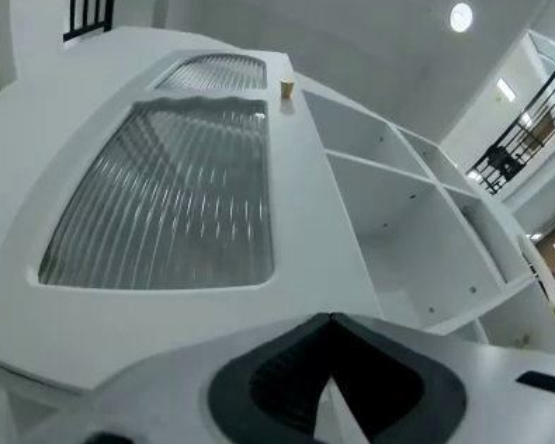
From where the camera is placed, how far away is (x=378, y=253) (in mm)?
564

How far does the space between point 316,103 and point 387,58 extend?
486.6 cm

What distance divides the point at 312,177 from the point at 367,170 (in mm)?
287

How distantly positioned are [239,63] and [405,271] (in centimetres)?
64.8

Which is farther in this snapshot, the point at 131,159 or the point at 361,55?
the point at 361,55

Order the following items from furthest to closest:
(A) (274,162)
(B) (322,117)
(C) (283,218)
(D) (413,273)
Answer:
(B) (322,117)
(D) (413,273)
(A) (274,162)
(C) (283,218)

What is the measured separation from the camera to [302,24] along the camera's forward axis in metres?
3.29

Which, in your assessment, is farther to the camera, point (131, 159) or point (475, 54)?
point (475, 54)

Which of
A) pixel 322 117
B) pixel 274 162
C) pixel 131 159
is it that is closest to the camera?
pixel 274 162

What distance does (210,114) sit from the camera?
237mm

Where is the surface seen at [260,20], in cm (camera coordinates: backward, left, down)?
(-330.2, 55.5, -397.1)

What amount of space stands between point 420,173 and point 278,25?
4.79 m

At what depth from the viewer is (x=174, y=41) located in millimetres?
1303

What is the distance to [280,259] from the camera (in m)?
0.13

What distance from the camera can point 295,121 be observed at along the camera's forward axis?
0.704 ft

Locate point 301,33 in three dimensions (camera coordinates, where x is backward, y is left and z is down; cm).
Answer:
(-343.3, -29.0, -384.5)

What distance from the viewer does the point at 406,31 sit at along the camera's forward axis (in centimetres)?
292.2

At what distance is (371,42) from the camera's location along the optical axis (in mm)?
3317

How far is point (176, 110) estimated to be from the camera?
0.24m

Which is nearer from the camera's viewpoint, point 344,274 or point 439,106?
point 344,274

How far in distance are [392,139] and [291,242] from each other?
25.73 inches

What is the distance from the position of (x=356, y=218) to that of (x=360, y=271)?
17.04 inches

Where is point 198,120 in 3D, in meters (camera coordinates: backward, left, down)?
(-0.229, 0.093, -0.114)
